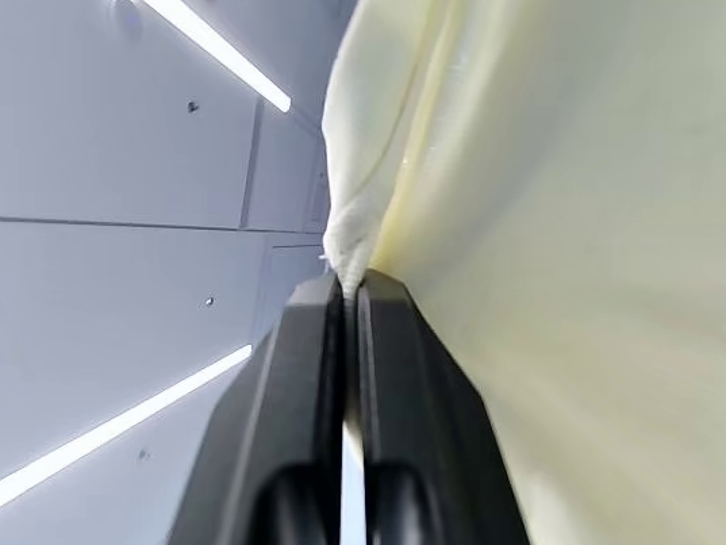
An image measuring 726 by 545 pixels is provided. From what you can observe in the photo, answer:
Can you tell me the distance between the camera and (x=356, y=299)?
7.8cm

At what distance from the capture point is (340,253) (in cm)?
8.2

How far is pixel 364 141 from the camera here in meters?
0.089

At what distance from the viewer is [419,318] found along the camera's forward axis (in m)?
0.072

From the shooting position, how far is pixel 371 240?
83 mm

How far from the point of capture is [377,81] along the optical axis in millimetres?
89

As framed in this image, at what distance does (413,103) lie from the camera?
0.090 meters

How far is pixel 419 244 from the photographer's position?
9.6cm
